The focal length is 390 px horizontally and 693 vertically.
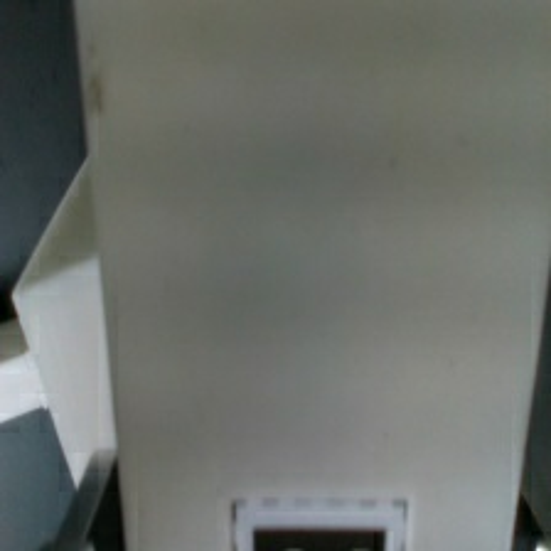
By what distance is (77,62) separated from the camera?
0.667ft

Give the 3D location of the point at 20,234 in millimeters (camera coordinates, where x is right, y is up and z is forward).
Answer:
(-148, 12, 224)

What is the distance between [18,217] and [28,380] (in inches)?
2.05

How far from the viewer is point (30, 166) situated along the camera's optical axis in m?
0.21

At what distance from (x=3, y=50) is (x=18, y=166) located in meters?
0.04

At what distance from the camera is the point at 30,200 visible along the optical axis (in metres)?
0.22

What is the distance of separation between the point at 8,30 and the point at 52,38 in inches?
0.86

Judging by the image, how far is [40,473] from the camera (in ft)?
0.86

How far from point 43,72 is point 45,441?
0.14 metres

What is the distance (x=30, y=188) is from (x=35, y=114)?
0.081 ft

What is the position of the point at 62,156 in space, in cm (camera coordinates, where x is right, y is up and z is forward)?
(-11.9, 3.6, 21.5)

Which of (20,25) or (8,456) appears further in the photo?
(8,456)

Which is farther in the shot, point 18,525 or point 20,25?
point 18,525

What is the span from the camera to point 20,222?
0.22 metres

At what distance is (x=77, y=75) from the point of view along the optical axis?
0.672 ft

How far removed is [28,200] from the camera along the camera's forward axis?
21.9cm

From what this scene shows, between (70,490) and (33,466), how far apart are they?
0.03 metres

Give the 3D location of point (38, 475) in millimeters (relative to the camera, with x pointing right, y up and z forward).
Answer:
(-163, -78, 262)

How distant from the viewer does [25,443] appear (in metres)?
0.26

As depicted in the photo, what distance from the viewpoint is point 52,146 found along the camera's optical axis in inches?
8.38
